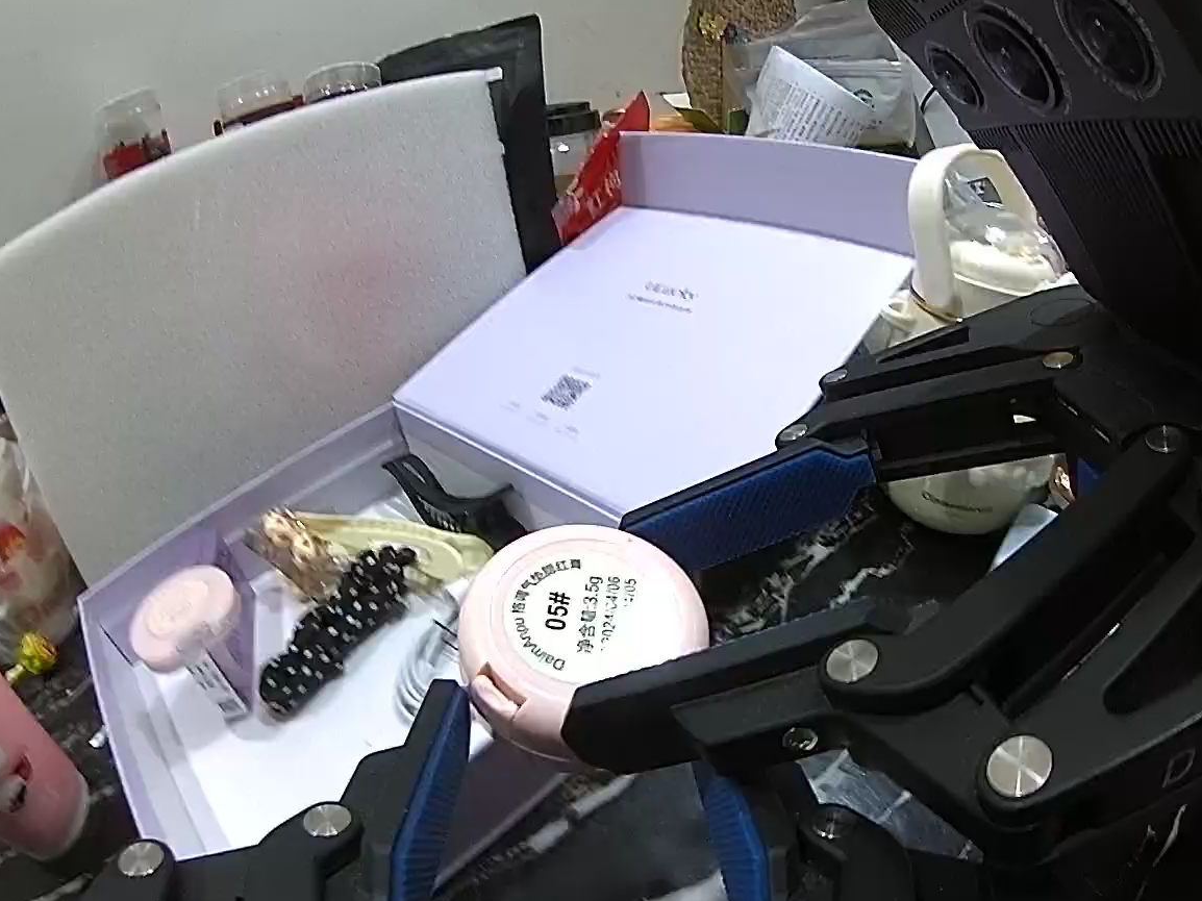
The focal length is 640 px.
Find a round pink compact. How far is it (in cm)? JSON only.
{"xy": [573, 607], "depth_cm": 11.7}
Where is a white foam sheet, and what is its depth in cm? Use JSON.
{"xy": [249, 292], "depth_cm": 30.6}
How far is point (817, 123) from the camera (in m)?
0.405
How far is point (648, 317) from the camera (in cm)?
32.1
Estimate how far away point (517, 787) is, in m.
0.208
